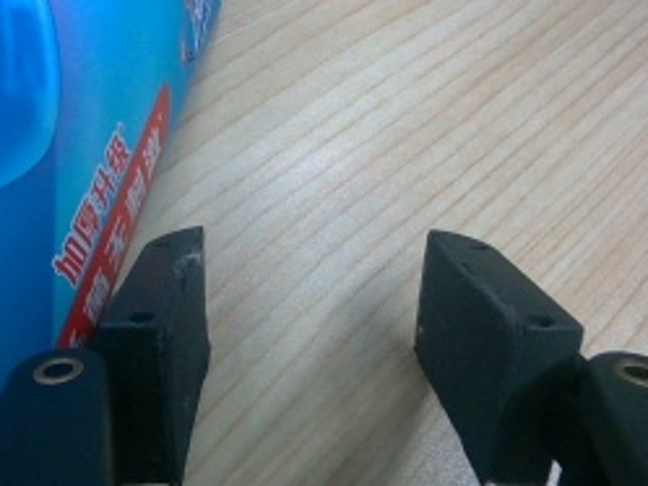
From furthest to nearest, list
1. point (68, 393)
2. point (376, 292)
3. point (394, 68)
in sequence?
point (394, 68)
point (376, 292)
point (68, 393)

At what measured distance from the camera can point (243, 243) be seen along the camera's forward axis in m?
0.119

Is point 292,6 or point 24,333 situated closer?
point 24,333

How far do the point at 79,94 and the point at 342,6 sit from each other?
0.105 metres

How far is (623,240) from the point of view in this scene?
0.132 metres

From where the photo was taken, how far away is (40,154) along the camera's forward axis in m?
0.072

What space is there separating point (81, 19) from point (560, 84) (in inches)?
4.90

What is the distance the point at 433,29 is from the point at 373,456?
11.6 cm

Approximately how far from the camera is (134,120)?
0.094 meters

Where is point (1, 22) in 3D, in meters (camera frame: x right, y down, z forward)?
(-0.039, -0.027, 0.065)

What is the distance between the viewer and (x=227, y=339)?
0.353 ft

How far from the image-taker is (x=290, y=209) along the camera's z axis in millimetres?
125

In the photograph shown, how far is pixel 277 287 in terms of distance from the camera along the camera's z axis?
11.5 cm

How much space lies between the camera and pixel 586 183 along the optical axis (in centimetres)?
13.9

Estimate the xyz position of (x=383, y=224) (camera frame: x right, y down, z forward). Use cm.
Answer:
(1.3, -0.4, 12.6)

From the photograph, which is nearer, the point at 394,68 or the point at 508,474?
the point at 508,474

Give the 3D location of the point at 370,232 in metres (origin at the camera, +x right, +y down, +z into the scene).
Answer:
(0.010, -0.002, 0.124)

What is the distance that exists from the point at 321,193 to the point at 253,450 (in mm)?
58

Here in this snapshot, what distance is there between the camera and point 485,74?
0.154 m

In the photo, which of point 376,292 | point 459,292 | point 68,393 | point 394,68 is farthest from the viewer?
point 394,68

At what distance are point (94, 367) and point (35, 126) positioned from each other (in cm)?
3.3

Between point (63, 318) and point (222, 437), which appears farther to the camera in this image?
point (222, 437)
